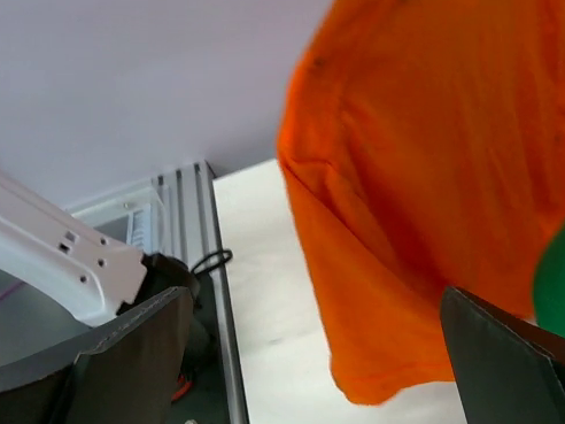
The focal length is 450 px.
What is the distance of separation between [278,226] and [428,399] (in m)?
0.280

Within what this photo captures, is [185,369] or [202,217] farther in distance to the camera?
[202,217]

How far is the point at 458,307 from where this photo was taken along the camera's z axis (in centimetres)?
13.1

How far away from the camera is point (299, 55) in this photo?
1.999ft

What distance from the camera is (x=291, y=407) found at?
1.407ft

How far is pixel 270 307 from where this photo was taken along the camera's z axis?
51.0 cm

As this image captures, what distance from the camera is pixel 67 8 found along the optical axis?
0.521m

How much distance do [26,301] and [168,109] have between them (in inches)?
12.65

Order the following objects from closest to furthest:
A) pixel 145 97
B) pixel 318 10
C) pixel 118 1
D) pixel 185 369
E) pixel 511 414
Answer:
pixel 511 414 → pixel 185 369 → pixel 118 1 → pixel 318 10 → pixel 145 97

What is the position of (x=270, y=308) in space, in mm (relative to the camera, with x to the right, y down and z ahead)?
(-13, 110, 508)

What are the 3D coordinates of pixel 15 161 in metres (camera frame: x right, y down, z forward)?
(-0.363, -0.068, 0.644)

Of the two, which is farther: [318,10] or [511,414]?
[318,10]

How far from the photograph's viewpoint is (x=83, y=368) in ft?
0.284

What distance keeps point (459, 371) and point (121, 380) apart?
94 millimetres

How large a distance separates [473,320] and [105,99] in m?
0.591

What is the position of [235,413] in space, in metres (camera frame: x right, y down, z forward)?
(-0.046, 0.200, 0.439)

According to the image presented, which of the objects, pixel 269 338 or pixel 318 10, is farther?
pixel 318 10

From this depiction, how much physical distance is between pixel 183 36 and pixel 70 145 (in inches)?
8.81

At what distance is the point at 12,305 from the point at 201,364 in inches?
12.63

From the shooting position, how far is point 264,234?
58.1 centimetres

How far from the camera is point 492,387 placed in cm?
10.3

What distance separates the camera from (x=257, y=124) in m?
0.677

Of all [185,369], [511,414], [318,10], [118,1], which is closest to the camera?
[511,414]
